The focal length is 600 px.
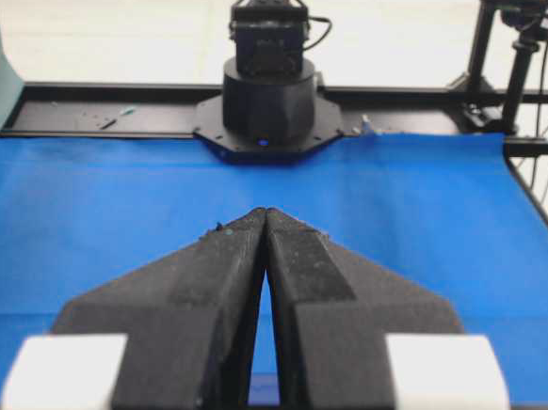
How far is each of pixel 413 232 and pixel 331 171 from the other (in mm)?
142

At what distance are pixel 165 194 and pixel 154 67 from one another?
204.2 cm

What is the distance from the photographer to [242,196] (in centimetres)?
68.2

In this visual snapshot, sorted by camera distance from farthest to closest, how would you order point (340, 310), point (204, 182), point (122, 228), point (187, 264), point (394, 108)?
point (394, 108) → point (204, 182) → point (122, 228) → point (187, 264) → point (340, 310)

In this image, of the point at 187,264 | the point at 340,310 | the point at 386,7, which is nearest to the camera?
the point at 340,310

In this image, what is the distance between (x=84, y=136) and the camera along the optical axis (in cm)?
77.6

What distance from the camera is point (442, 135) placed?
0.767 m

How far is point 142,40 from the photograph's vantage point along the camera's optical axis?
113.18 inches

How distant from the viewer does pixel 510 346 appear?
50.1 cm

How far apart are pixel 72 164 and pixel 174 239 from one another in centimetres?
20.9

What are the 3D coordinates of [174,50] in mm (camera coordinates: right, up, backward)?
(-463, 723, -2780)

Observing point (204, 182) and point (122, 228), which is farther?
point (204, 182)

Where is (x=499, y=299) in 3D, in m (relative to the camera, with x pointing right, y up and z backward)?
(0.205, -0.086, -0.550)

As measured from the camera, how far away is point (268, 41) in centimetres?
72.6

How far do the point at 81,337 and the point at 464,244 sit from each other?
58.4 centimetres

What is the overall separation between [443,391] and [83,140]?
754 mm

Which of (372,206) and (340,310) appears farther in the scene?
(372,206)

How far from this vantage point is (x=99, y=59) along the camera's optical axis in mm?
2660

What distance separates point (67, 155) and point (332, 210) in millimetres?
342

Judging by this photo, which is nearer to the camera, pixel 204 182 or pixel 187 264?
pixel 187 264

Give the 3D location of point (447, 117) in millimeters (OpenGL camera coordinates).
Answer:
(252, 128, -875)

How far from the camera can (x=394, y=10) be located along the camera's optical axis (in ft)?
10.892

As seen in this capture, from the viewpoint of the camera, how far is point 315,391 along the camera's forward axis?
0.248ft
